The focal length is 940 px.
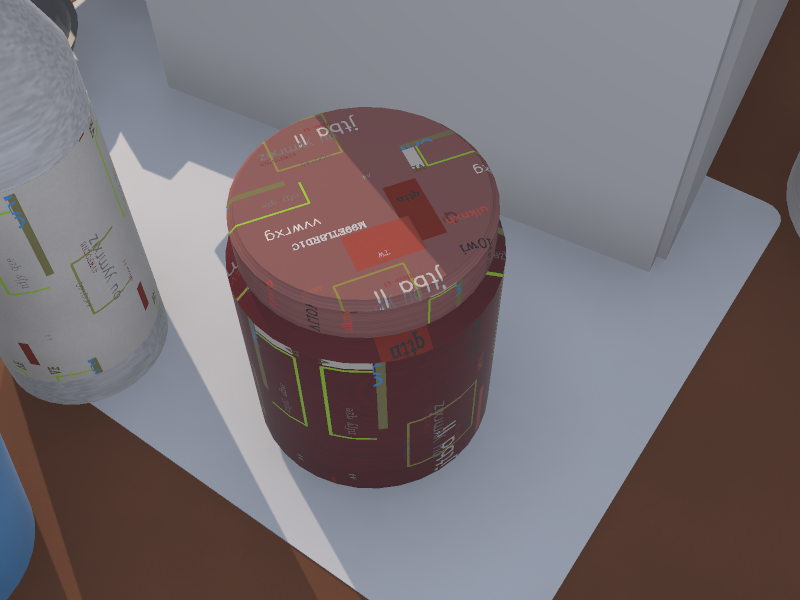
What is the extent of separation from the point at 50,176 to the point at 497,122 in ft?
0.51

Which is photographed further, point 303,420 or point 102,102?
point 102,102

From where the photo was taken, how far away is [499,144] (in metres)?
0.34

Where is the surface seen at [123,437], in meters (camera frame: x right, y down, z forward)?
(-0.092, 0.046, 0.311)

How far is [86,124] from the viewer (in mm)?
251

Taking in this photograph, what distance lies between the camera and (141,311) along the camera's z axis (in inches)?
12.09

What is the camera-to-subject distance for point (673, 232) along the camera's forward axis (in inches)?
13.39

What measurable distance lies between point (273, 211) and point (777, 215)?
0.723 feet

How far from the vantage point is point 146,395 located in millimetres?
319

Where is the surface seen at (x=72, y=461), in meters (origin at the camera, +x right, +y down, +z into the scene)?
(-0.107, 0.053, 0.306)

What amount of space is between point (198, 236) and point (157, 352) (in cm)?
5.5

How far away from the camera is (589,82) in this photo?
0.30 m

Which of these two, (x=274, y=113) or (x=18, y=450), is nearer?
(x=18, y=450)

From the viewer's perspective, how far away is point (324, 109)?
1.219 ft

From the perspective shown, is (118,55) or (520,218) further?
(118,55)

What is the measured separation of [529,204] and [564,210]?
1.4cm

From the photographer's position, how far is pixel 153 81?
415 mm
